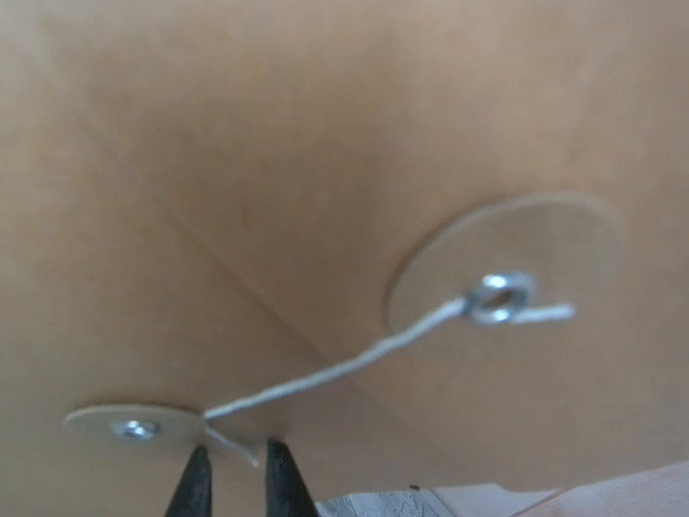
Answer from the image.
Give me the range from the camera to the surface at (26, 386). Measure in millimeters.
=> About 61 millimeters
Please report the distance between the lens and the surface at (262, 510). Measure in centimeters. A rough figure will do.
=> About 13 centimeters
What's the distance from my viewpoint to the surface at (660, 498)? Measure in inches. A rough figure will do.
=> About 20 inches
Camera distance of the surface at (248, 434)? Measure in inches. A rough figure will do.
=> About 4 inches
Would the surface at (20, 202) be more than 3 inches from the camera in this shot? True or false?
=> False
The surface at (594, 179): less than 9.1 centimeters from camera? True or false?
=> True
